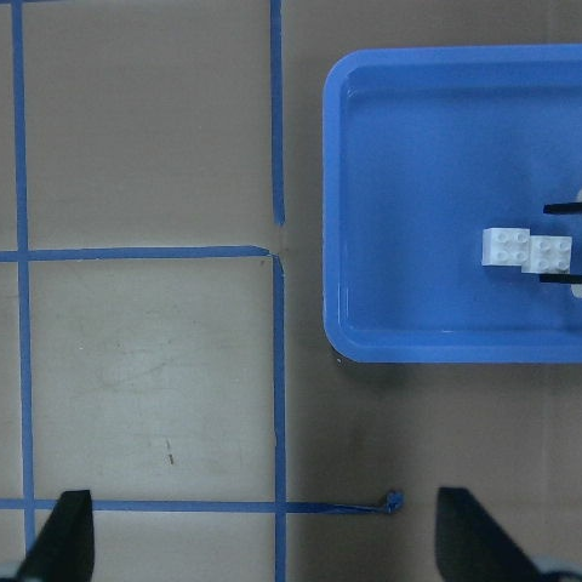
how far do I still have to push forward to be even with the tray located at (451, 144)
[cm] 36.4 centimeters.
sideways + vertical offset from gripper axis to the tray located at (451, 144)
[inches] Right: 7.4 inches / up: 5.9 inches.
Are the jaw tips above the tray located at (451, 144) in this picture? No.
